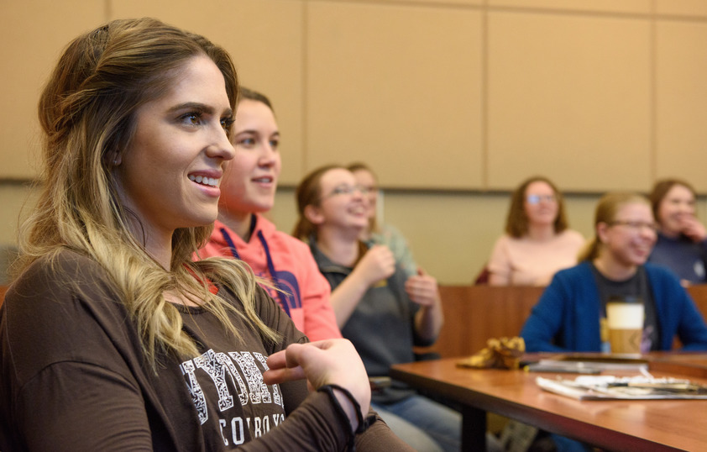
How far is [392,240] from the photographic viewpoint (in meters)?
3.18

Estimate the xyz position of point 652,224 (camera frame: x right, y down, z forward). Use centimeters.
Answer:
(118, 0, 277)

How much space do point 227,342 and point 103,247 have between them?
22 centimetres

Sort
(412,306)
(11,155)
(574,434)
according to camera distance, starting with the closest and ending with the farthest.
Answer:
(574,434) → (412,306) → (11,155)

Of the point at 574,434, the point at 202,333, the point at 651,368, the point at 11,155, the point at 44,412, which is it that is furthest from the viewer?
the point at 11,155

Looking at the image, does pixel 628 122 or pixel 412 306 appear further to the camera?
pixel 628 122

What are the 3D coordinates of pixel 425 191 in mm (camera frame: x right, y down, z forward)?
(467, -221, 4551)

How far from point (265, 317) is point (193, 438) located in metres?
0.31

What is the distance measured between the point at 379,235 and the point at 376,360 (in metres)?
0.89

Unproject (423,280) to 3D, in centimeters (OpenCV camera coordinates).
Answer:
(24, 18, 238)

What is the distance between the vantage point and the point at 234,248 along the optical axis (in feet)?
5.47

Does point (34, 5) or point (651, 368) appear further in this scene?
point (34, 5)

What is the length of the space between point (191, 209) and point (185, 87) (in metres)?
0.18

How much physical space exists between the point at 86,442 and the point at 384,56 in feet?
12.9

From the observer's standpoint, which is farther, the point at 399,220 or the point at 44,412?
the point at 399,220

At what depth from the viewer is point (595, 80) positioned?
4.72 m

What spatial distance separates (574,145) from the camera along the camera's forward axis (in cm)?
469

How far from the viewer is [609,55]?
4.74 meters

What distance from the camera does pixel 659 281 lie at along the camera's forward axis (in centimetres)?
268

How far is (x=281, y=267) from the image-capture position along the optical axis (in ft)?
5.65

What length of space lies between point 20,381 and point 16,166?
3.50 meters

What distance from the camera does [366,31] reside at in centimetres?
441

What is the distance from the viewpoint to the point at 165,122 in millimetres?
1012
